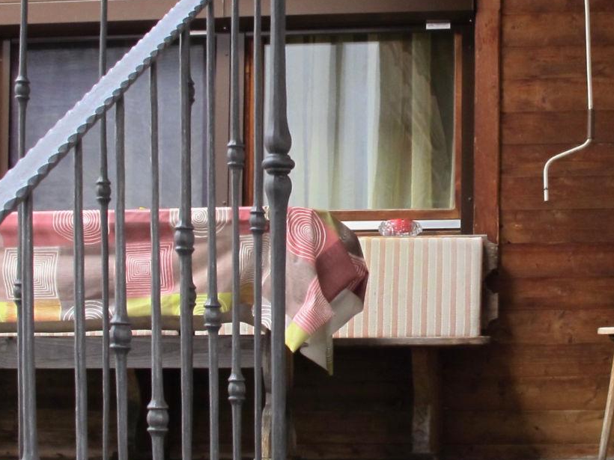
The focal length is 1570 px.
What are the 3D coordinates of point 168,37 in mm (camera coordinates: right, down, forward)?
(-182, -254, 2071)

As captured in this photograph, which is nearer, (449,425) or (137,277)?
(137,277)

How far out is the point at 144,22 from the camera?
5761 millimetres

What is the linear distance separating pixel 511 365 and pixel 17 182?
3876 mm

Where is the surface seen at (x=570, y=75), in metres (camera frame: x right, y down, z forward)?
(0.92, -0.54, 5.40)

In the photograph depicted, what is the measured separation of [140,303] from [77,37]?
2019mm

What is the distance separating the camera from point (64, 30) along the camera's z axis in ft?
19.0

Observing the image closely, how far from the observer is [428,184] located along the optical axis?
18.4 feet

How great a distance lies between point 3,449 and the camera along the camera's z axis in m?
5.65

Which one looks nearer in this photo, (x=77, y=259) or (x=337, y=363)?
(x=77, y=259)

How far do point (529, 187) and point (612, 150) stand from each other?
315 millimetres

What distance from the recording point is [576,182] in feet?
17.6

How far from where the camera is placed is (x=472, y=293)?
17.3ft

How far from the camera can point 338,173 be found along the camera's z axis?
18.5ft

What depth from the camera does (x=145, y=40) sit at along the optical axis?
81.0 inches

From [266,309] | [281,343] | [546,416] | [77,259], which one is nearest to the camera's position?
[77,259]

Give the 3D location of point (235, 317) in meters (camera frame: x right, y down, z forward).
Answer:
(-0.10, 0.12, 2.27)

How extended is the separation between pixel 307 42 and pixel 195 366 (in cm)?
151

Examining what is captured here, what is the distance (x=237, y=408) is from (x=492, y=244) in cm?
316

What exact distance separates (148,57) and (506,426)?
11.9 ft

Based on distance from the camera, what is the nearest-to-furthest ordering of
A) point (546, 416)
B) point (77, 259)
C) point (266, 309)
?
point (77, 259) → point (266, 309) → point (546, 416)

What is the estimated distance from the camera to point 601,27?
17.7 feet

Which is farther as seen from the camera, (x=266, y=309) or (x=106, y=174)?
(x=266, y=309)
